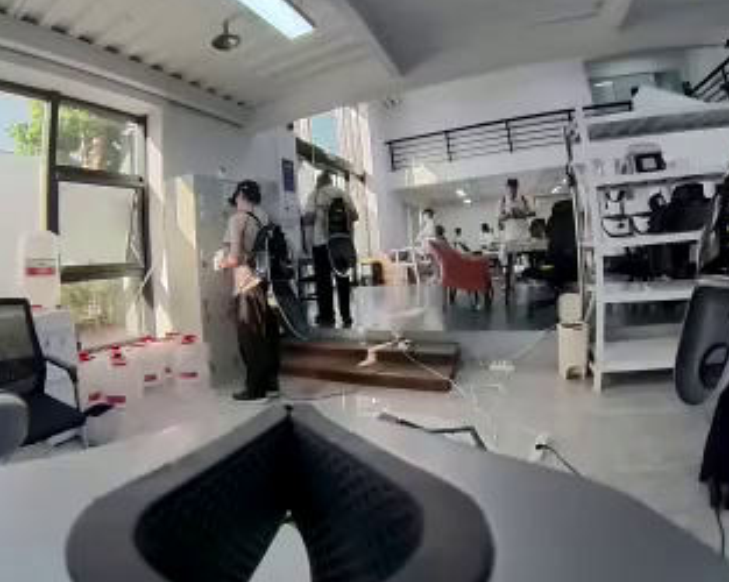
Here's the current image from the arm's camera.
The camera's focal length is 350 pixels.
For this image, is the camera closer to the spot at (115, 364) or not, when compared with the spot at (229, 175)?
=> Yep.
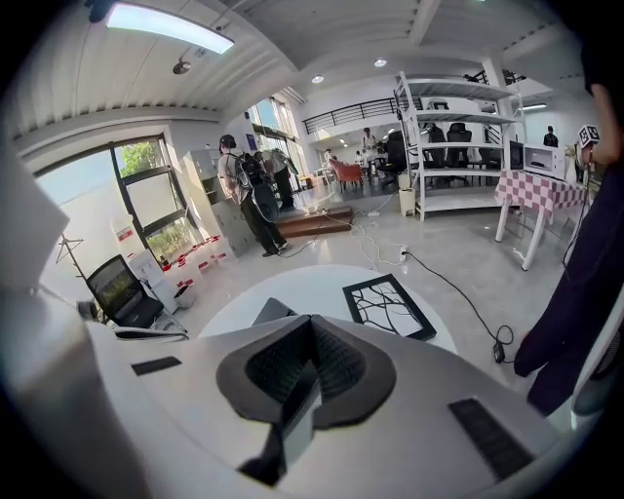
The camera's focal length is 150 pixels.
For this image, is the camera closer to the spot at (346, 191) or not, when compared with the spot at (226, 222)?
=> Nope.
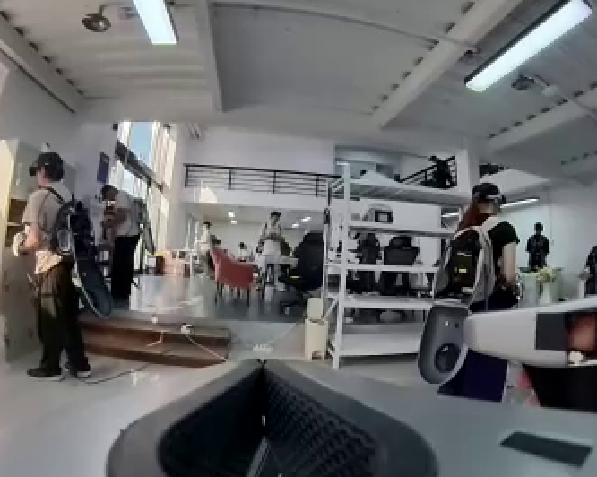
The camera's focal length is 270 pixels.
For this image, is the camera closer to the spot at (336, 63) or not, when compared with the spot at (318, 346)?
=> Yep.
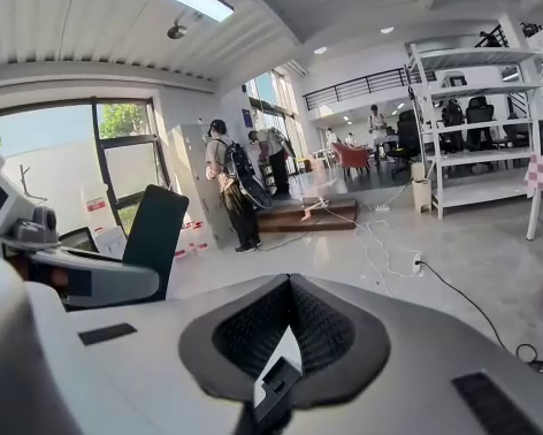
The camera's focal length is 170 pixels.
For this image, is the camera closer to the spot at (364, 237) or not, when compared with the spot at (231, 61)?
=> Yep.
